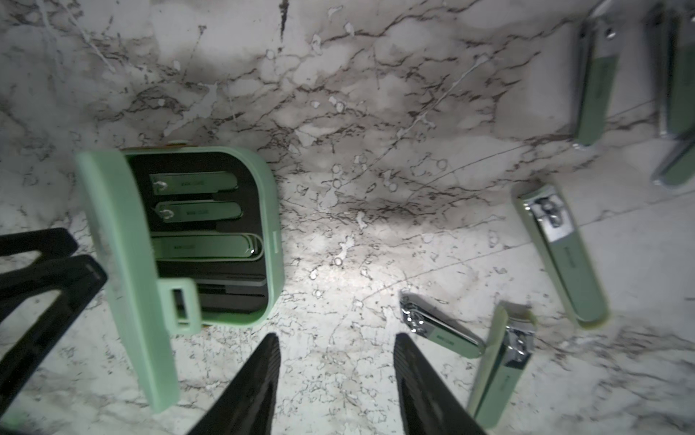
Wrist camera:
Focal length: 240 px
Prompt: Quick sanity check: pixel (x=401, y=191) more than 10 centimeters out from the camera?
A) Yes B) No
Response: A) Yes

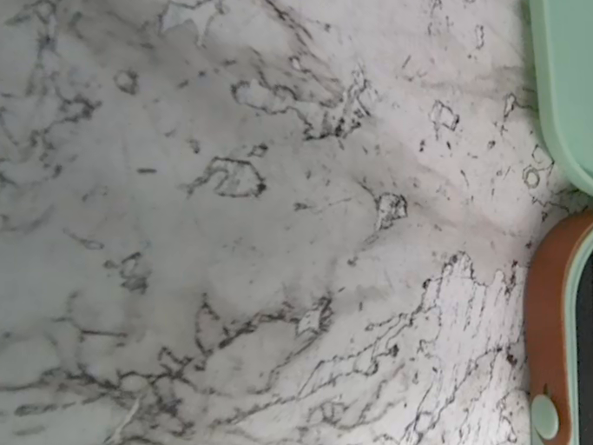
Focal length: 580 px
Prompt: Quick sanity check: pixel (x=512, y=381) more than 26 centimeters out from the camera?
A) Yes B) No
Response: B) No

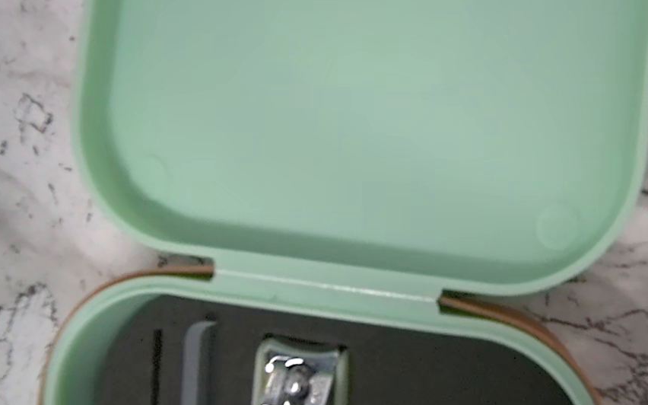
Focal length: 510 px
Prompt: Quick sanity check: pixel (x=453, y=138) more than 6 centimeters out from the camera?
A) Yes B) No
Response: A) Yes

